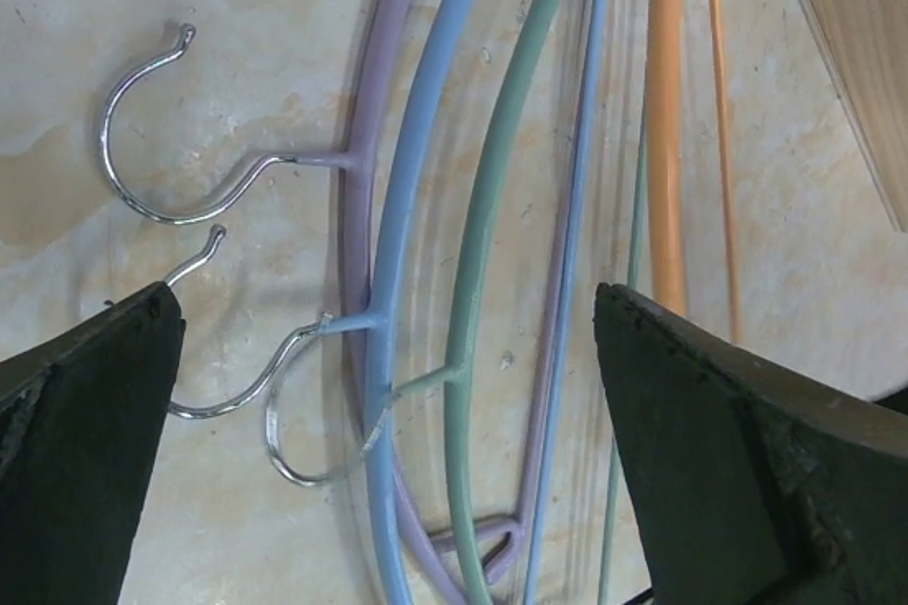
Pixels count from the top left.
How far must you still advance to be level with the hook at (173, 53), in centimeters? About 7.8 cm.
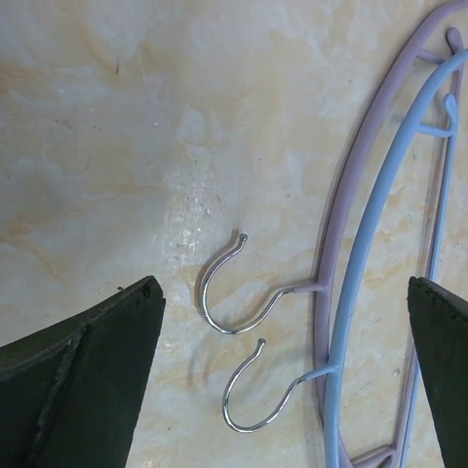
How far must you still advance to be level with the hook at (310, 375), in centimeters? About 1.8 cm.
